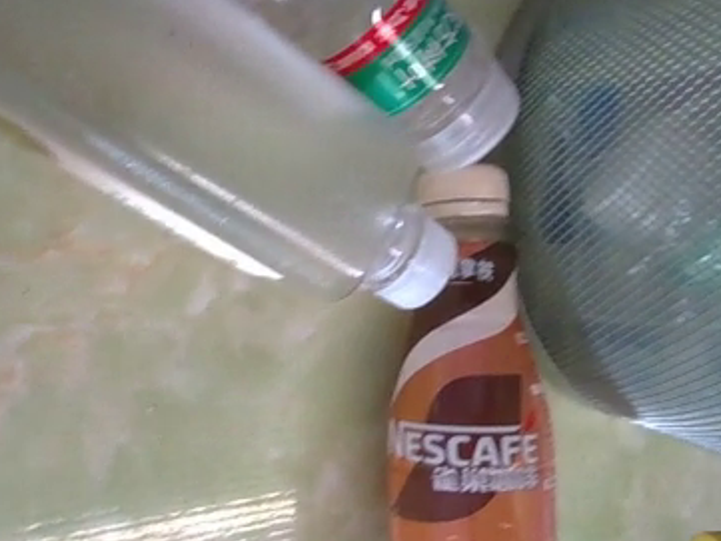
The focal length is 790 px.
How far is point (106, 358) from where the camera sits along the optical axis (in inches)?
9.31

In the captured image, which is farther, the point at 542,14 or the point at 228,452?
the point at 542,14

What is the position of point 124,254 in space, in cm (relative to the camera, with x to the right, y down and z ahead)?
(-7.2, -0.5, 23.7)

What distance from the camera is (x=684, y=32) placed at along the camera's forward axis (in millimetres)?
239

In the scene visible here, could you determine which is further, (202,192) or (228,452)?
(228,452)

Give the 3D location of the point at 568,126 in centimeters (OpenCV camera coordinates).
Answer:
(7.3, -5.1, 28.1)

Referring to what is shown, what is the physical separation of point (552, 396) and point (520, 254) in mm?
72

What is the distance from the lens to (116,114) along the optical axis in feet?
0.61

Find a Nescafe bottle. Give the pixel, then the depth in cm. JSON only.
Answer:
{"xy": [474, 474], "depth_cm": 25.2}

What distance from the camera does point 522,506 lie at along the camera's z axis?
0.833 ft

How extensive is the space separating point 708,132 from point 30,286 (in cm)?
20.0

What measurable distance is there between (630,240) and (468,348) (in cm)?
6.3

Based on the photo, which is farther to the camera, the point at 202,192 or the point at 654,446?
the point at 654,446

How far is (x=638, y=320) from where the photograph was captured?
26.2 cm

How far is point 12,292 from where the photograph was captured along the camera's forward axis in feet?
0.72

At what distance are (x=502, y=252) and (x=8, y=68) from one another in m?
0.17

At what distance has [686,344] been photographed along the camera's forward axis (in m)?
0.25

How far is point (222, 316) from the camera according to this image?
256 millimetres
